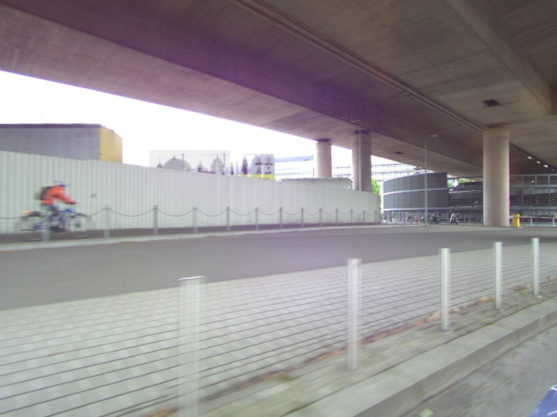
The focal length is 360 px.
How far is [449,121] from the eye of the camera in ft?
141

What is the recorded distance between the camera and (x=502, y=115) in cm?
3141

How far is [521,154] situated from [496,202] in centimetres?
3956

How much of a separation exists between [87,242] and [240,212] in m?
10.1

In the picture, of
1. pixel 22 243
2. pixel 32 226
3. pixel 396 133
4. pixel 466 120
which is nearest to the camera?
pixel 22 243

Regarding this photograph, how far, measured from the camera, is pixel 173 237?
11389mm

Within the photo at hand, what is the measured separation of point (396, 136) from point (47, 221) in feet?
119

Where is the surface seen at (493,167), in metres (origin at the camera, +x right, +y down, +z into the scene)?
(19.21, -3.55, 32.84)

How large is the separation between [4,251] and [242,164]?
16.0m

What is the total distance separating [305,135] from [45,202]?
31.2 m

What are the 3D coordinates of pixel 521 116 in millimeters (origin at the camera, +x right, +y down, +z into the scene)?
(20729, -7555, 31393)

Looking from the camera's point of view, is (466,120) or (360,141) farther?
(466,120)

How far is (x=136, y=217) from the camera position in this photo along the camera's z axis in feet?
47.6

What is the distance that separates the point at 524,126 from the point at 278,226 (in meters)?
29.7

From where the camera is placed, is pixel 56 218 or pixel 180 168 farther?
pixel 180 168

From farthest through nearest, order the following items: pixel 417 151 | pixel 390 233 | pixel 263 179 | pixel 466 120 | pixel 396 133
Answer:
pixel 417 151 → pixel 466 120 → pixel 396 133 → pixel 263 179 → pixel 390 233

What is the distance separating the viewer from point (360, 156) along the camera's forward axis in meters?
30.3

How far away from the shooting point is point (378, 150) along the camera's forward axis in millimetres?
46747

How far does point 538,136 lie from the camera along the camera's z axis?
126 ft

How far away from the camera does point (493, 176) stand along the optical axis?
32.9 m

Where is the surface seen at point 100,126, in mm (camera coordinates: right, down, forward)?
(-7747, -3467, 15671)

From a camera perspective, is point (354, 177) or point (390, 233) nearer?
point (390, 233)

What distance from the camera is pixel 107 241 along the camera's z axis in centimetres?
984
